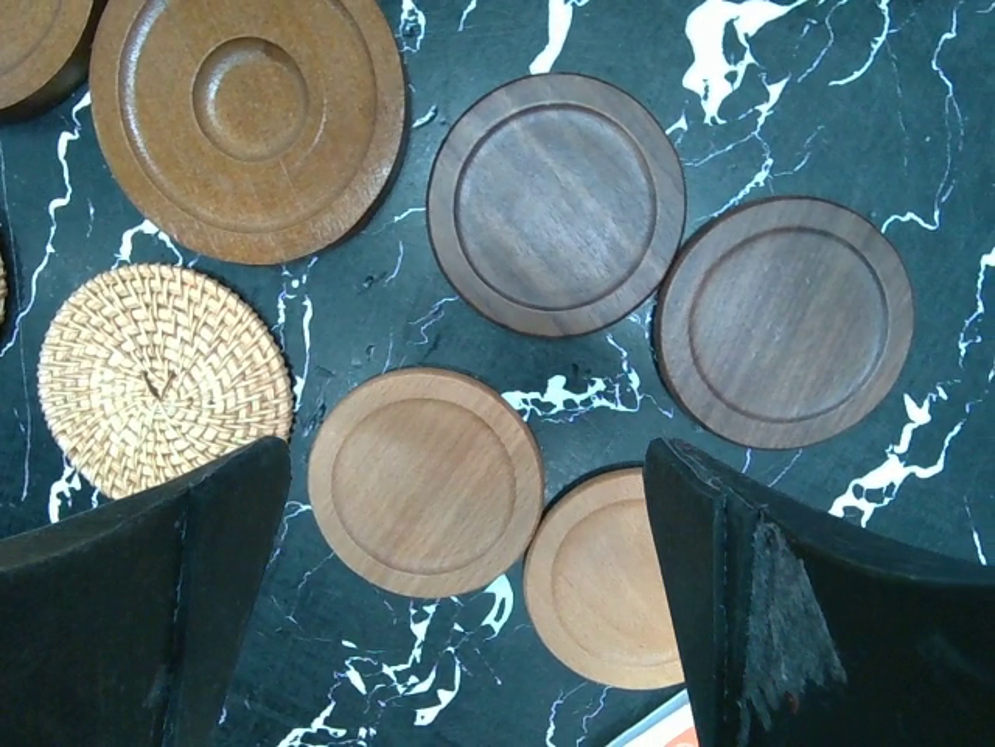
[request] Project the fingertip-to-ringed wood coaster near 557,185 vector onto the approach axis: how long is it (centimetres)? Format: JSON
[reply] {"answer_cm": 10.2}
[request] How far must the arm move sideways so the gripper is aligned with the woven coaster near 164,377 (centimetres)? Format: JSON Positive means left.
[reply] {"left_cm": 11.6}
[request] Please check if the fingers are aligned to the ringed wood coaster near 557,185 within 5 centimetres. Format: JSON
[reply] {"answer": true}
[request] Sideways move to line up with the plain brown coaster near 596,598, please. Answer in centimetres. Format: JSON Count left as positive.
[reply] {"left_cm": -4.6}
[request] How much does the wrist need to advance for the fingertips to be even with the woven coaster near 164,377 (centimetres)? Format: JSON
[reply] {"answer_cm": 6.6}
